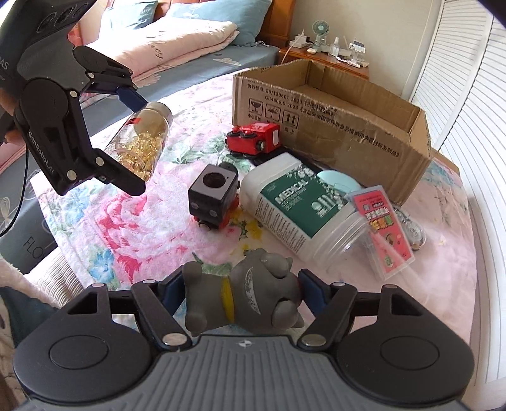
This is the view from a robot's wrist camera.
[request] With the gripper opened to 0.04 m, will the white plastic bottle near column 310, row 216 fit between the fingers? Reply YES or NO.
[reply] NO
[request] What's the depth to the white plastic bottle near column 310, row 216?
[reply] Relative to the camera, the white plastic bottle near column 310, row 216 sits at a depth of 17.1 cm.
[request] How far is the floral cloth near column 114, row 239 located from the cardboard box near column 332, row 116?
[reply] The distance from the floral cloth near column 114, row 239 to the cardboard box near column 332, row 116 is 24.5 cm.
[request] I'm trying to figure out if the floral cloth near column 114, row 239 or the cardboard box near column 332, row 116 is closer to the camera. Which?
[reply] Measured from the camera, the closer of the floral cloth near column 114, row 239 and the cardboard box near column 332, row 116 is the floral cloth.
